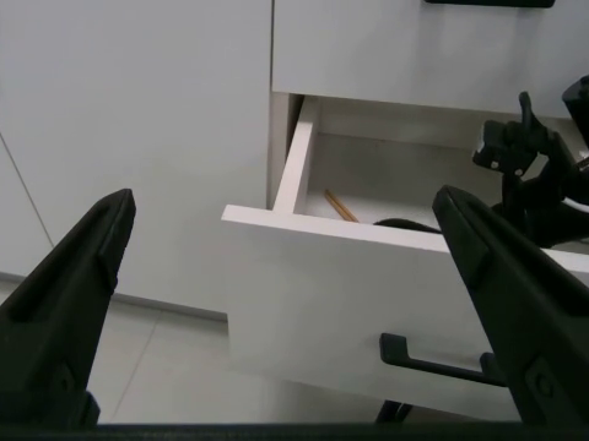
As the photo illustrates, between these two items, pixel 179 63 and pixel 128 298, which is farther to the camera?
pixel 128 298

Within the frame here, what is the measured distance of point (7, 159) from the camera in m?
0.543

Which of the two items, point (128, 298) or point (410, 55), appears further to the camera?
point (128, 298)

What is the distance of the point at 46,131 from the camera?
1.657ft

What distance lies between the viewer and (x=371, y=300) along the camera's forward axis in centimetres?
31.1

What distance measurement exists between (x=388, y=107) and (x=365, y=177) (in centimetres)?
12.4

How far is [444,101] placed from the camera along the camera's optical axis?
0.428 meters

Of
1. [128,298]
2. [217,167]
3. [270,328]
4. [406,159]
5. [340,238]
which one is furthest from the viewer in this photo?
[128,298]

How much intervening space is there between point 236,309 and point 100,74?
1.053 ft

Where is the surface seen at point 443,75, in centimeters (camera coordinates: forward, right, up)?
(41.1, 14.6, 14.3)

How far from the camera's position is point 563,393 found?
0.262ft

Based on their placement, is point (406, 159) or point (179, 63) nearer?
point (179, 63)

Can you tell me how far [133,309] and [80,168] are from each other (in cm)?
36.0

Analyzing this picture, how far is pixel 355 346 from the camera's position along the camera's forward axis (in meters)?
0.355

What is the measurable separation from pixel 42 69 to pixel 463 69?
46.6 cm

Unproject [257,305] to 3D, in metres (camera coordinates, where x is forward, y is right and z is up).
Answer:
(0.337, -0.033, -0.072)

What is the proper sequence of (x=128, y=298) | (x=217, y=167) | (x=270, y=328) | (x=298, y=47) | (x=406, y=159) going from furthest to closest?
(x=128, y=298) → (x=406, y=159) → (x=217, y=167) → (x=298, y=47) → (x=270, y=328)

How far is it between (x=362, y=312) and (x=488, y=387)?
142 mm

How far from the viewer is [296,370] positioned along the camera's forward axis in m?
0.401

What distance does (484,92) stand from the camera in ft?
1.372

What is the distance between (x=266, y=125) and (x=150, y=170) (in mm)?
177

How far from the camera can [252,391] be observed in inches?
27.31

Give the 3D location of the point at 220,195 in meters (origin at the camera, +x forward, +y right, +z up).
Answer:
(0.534, -0.101, 0.033)
